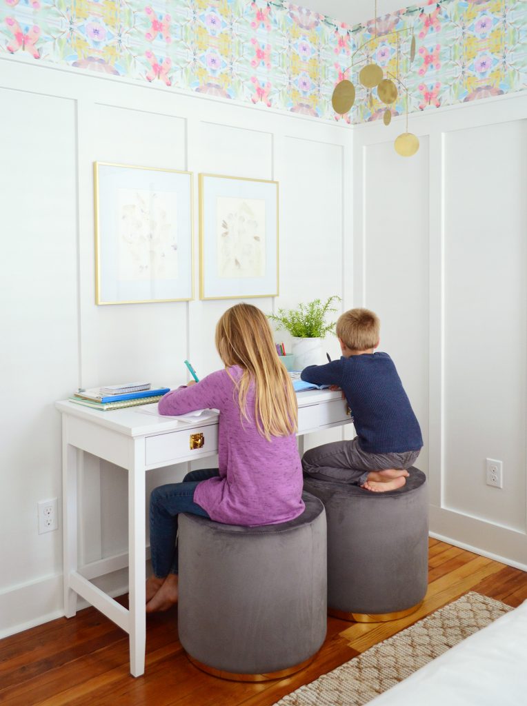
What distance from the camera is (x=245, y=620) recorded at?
2074mm

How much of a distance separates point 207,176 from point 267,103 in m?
0.54

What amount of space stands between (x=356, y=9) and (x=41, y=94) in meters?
1.68

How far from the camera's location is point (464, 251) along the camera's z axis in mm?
3127

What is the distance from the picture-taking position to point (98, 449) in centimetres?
232

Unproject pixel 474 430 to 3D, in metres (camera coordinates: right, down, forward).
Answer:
(0.98, 0.36, 3.14)

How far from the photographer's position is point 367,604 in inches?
97.2

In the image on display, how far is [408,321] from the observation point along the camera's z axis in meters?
3.40

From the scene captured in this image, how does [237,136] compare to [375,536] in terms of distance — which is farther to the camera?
[237,136]

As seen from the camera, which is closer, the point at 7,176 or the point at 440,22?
the point at 7,176

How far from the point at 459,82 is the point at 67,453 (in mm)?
2362

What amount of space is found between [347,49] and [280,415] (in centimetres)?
227

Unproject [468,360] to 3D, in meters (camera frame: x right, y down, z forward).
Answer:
(0.96, 0.03, 3.14)

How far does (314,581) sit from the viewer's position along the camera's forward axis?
217cm

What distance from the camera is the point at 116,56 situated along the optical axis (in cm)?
261

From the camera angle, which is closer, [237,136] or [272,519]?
[272,519]

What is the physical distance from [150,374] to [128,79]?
3.85ft

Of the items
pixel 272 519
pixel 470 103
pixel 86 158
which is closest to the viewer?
pixel 272 519

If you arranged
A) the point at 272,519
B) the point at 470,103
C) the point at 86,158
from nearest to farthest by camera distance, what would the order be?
the point at 272,519 < the point at 86,158 < the point at 470,103

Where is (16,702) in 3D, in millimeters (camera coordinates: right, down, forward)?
(-745, 1058, 2037)

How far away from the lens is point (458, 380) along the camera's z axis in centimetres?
319

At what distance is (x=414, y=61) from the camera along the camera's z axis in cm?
325

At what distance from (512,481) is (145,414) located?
5.62 feet
